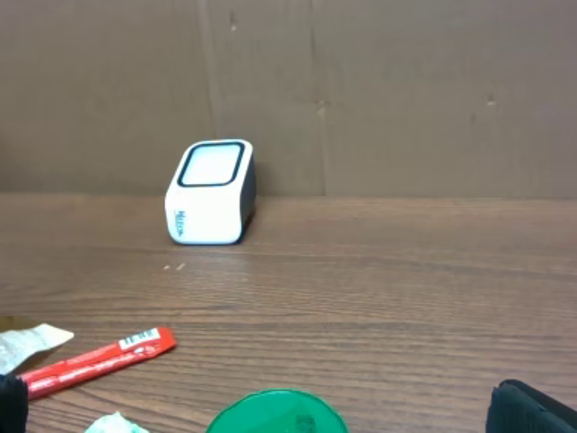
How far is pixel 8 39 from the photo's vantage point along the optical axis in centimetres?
70.7

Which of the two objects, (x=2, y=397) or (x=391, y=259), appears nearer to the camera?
(x=2, y=397)

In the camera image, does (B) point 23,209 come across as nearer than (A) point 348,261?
No

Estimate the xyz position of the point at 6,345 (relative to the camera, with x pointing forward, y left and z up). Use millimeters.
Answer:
(388, 235, -108)

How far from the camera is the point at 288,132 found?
64.2 cm

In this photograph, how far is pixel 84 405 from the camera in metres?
0.349

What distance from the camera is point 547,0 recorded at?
0.505 metres

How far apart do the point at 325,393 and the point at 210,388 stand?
0.085 meters

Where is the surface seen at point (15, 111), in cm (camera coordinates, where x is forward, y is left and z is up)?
(76.0, 44.2, 17.0)

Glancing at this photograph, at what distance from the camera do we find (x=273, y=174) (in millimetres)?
675

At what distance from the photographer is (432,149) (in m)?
0.599

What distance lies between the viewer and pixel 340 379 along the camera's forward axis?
35.3 centimetres

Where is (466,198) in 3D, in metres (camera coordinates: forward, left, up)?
(0.607, -0.217, 0.022)

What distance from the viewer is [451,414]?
316 mm

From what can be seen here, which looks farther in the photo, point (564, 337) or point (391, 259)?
point (391, 259)

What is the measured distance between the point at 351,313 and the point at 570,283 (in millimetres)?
191

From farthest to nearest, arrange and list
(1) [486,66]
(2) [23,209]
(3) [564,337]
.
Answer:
(2) [23,209] → (1) [486,66] → (3) [564,337]

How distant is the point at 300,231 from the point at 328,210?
0.063 m

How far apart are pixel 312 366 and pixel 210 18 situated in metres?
0.448

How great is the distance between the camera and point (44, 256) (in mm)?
579

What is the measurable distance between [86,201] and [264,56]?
355 mm

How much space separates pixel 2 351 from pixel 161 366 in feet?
0.442

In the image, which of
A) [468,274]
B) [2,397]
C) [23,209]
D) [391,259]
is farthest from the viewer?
[23,209]
